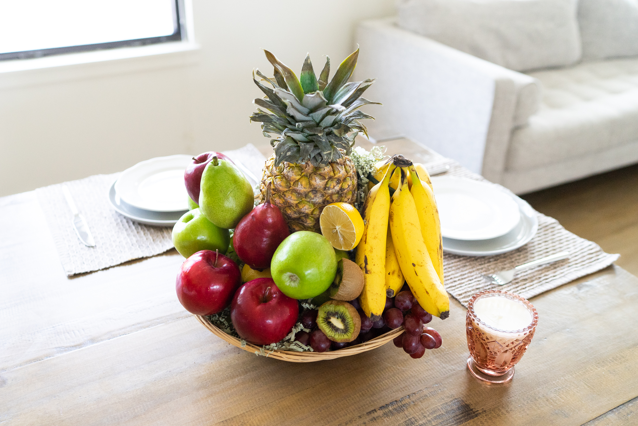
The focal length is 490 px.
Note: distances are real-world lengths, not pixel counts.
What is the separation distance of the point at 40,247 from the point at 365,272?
0.71 metres

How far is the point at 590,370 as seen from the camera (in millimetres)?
765

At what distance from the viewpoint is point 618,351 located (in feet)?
2.62

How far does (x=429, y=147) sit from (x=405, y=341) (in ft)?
5.88

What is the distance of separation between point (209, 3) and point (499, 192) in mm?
1759

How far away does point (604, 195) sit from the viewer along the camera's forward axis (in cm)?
264

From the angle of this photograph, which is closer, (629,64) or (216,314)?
(216,314)

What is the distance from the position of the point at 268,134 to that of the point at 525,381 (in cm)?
57

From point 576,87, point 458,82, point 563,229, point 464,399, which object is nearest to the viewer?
point 464,399

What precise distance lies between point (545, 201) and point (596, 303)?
183 centimetres

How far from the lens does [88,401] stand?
71cm

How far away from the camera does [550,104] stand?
2343mm

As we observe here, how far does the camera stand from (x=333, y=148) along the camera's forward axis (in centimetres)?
77

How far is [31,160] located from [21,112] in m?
0.23

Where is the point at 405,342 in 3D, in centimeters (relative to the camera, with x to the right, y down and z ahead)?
(13, 20, 74)

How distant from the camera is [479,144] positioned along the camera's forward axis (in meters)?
2.11

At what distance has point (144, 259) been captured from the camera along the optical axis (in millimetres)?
1004

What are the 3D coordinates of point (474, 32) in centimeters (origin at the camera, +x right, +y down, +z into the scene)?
(79, -91, 246)

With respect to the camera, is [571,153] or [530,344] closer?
[530,344]

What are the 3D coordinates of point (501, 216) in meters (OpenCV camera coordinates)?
(0.42, 0.01, 1.11)

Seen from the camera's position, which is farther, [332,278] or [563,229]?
[563,229]

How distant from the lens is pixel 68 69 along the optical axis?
7.00ft

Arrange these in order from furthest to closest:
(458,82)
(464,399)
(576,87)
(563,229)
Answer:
1. (576,87)
2. (458,82)
3. (563,229)
4. (464,399)
